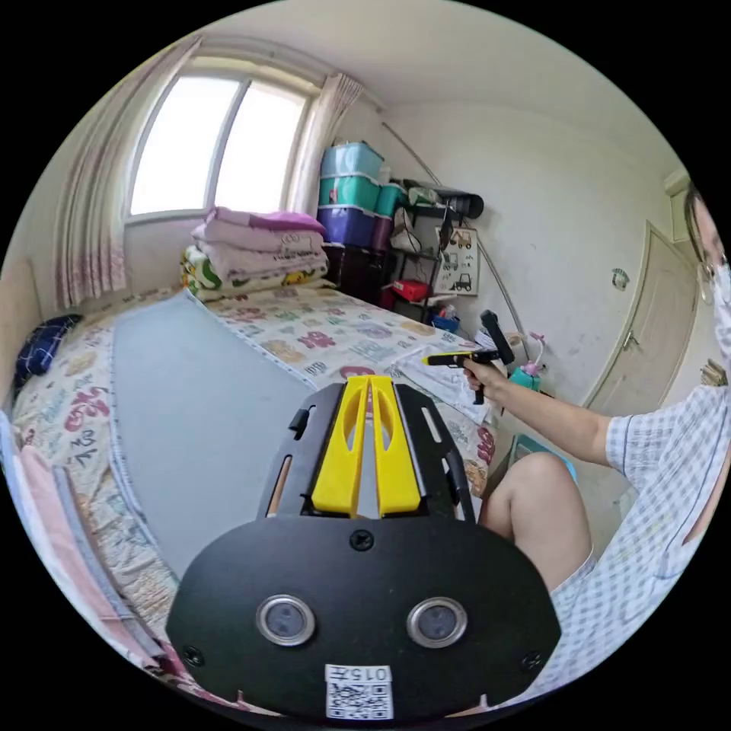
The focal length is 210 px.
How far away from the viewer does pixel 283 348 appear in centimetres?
71.8

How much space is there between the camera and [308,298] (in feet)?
4.186

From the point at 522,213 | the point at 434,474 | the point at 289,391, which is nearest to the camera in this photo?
the point at 434,474

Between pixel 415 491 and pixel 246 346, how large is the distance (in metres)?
0.738

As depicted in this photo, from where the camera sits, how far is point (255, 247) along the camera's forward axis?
100.5cm

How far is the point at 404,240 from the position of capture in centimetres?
180.9

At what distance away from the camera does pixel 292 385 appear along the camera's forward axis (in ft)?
1.778

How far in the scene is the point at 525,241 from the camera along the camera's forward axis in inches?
59.02

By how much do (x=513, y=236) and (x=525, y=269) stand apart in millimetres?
347

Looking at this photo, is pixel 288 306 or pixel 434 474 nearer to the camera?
pixel 434 474

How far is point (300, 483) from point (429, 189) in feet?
7.678

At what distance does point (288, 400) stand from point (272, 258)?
1.053m

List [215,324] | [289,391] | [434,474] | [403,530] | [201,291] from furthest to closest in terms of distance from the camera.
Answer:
[201,291], [215,324], [289,391], [434,474], [403,530]

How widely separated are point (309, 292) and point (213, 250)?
2.222ft

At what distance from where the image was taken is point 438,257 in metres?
1.670

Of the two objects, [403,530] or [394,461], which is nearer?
[403,530]

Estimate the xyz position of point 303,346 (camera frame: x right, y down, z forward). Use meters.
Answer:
(-0.231, -0.094, 0.755)

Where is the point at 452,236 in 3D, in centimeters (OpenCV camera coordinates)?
(83.5, -132.8, 174.7)

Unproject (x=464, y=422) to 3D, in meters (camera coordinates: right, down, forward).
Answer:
(0.283, 0.143, 0.573)

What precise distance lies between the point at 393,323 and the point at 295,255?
781 millimetres

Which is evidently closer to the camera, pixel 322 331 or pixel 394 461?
pixel 394 461

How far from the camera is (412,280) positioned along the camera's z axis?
6.949ft

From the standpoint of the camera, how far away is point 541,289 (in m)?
1.584
